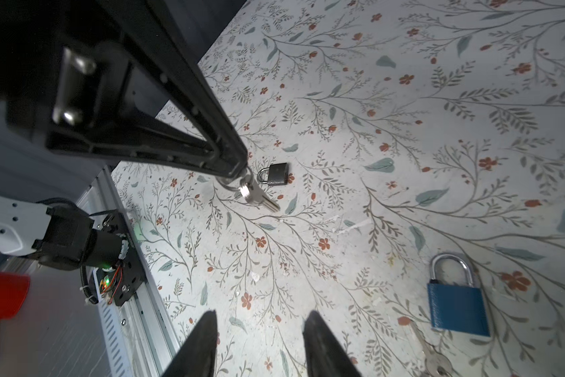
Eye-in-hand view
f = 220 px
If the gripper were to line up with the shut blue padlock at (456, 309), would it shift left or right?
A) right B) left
A
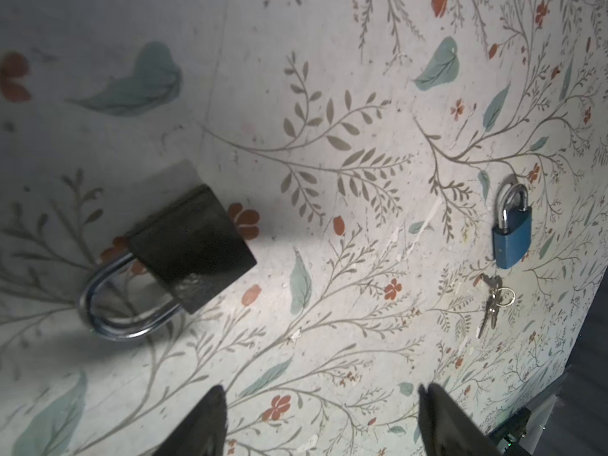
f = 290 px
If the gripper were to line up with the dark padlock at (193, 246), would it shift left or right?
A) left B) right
A
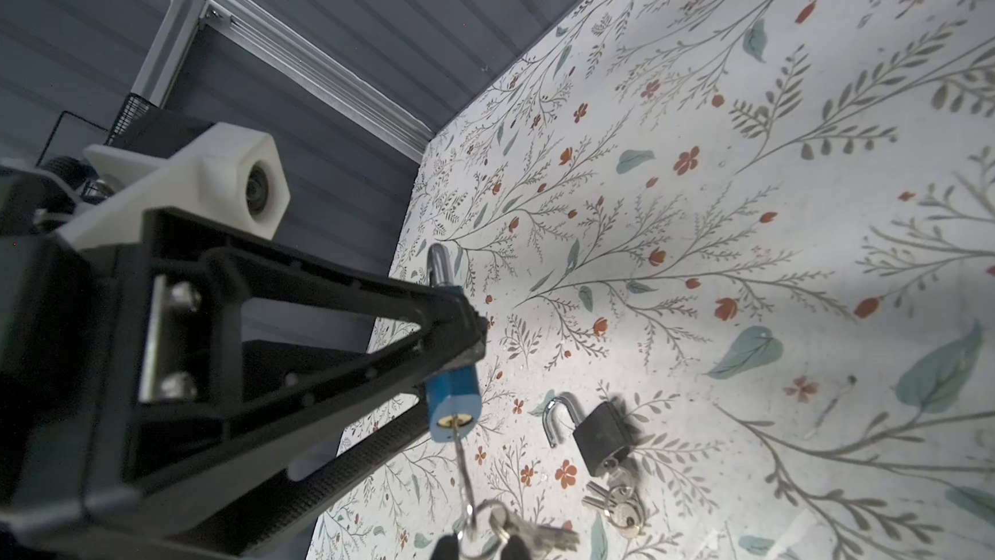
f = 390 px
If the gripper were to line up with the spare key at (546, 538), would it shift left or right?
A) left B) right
B
